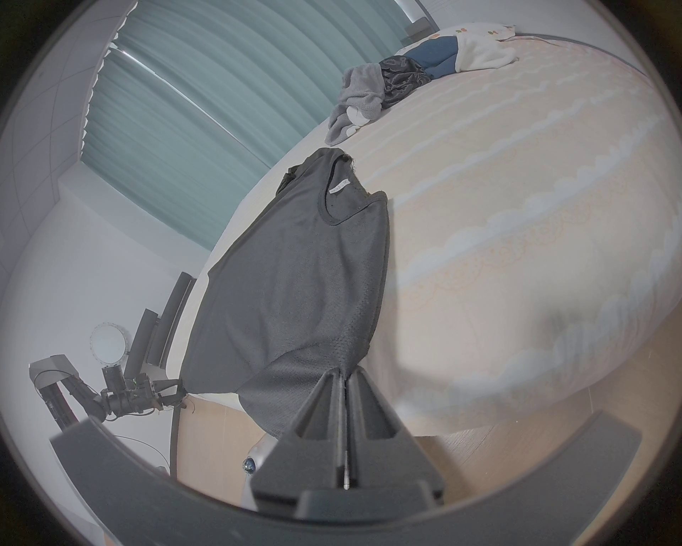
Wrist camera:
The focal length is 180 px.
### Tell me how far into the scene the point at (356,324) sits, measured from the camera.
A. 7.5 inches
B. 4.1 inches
B

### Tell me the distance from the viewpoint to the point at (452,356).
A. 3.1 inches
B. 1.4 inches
A

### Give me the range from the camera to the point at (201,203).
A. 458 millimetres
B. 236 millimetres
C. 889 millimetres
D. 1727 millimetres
D

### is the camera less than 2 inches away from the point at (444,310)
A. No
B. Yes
A

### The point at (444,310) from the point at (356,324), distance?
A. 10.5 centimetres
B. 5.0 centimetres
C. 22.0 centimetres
B

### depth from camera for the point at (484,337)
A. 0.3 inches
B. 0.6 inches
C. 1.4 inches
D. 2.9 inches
D

